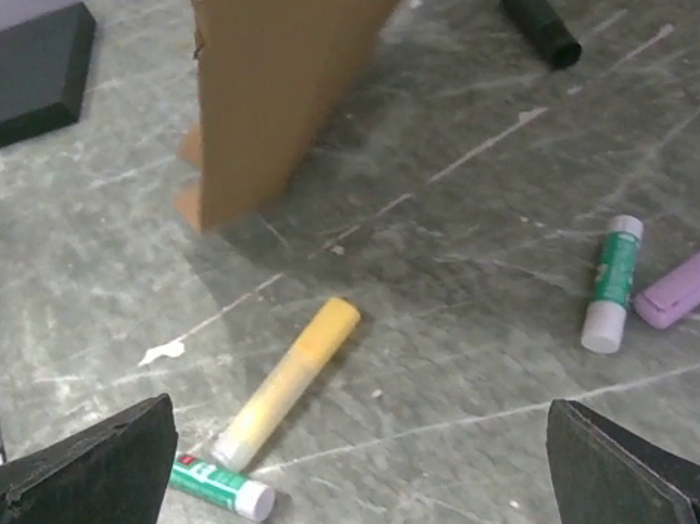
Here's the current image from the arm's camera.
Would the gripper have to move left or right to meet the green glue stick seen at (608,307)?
right
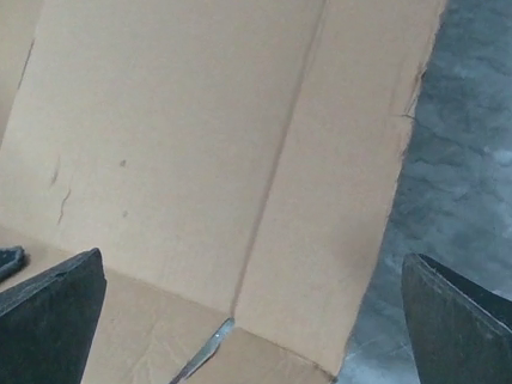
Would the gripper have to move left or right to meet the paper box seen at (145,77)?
left
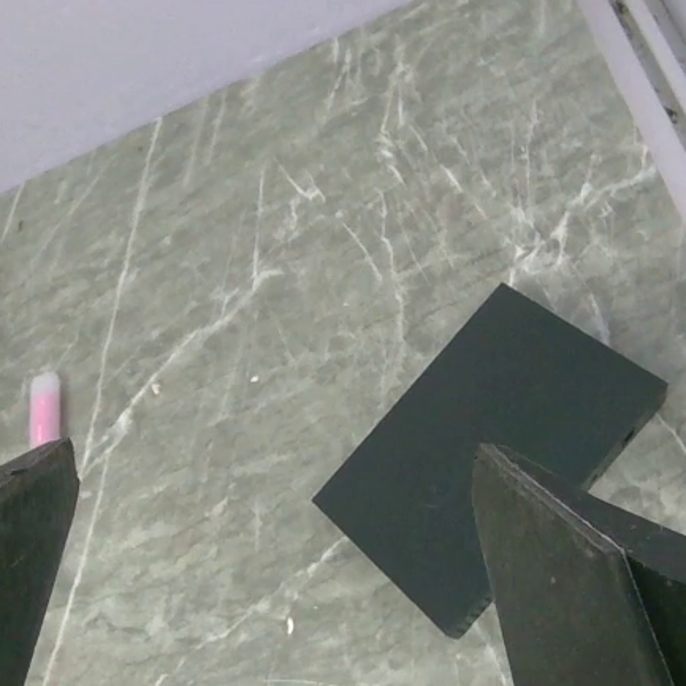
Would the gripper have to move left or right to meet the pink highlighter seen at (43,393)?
left
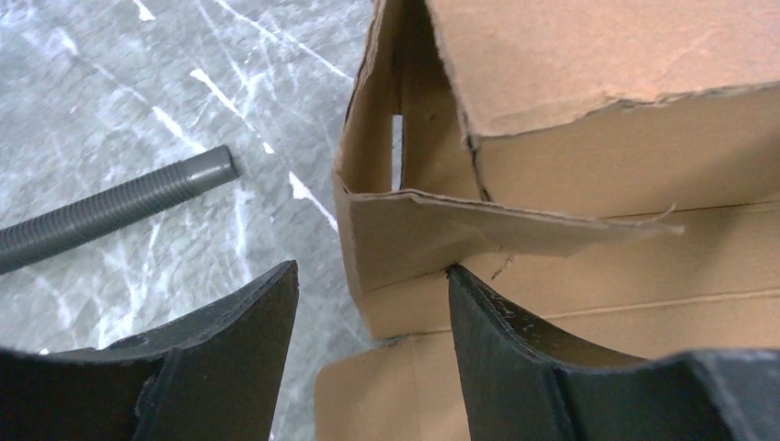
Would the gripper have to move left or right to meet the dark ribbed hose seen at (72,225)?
left
